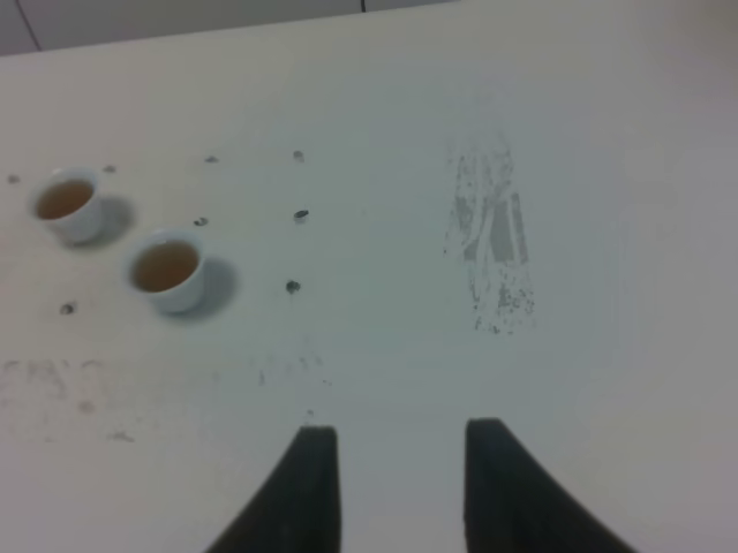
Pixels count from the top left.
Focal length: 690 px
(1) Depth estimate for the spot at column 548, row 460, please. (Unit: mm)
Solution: ~377 mm
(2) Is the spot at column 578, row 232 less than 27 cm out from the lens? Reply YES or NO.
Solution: NO
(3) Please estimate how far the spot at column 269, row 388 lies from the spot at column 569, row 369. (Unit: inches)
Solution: ~7.1 in
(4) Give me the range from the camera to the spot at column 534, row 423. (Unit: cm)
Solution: ~39.2 cm
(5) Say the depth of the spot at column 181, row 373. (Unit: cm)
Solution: ~44.4 cm
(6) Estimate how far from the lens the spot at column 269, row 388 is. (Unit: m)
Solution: ~0.428 m
